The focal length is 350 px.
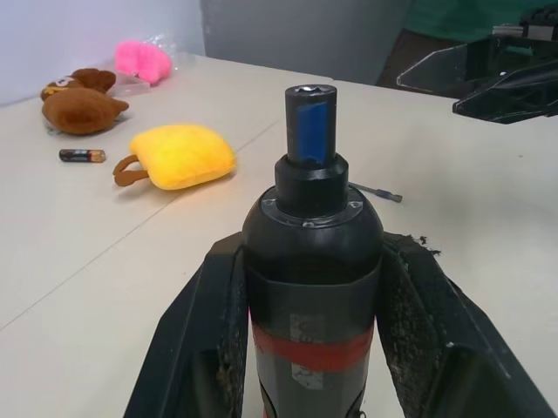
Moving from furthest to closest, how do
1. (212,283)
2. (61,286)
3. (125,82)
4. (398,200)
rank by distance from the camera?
(125,82)
(398,200)
(61,286)
(212,283)

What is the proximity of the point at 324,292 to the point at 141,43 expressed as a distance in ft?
2.23

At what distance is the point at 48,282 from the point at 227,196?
160 millimetres

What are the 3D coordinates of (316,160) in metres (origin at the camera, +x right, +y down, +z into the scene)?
(0.008, -0.011, 0.071)

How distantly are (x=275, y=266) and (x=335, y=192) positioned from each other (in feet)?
0.07

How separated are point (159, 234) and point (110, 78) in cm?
38.6

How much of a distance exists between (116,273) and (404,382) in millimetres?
236

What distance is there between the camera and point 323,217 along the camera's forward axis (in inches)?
2.90

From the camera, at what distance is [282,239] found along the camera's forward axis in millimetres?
73

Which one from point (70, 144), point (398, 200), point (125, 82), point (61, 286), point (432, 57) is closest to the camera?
point (432, 57)

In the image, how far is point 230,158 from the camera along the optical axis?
34.3 centimetres

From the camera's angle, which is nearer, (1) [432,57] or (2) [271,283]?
(2) [271,283]

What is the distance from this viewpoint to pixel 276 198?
0.257 feet

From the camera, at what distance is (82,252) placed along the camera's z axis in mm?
271

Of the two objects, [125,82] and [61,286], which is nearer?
[61,286]

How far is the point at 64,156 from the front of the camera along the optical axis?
38.4 cm

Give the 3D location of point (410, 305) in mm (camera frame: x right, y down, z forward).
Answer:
(26, 18, 67)

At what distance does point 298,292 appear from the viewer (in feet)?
0.24

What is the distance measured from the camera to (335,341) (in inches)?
3.17

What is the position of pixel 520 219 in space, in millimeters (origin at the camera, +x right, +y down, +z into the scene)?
(222, 5, 312)

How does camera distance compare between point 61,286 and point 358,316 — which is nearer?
point 358,316

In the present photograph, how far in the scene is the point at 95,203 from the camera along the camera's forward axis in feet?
1.06
